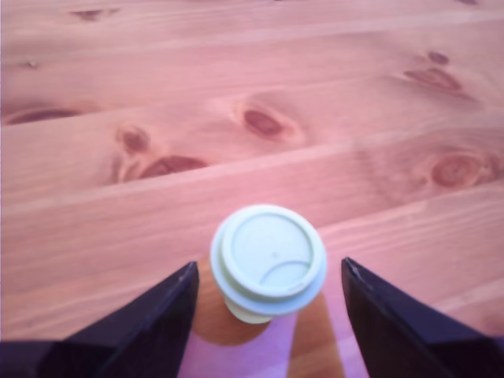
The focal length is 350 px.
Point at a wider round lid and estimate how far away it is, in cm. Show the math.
Location: (272, 256)
Edges: (222, 240), (321, 262)
Size in pixels = sqrt((321 - 222)**2 + (262 - 240)**2) = 101 px
Real size ~ 3.0 cm
Distance from the camera = focal length * real size / size in pixels = 350 * 3.0 / 101 = 10.4 cm
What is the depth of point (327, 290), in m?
0.15
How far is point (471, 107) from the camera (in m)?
0.23
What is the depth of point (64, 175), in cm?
16.1
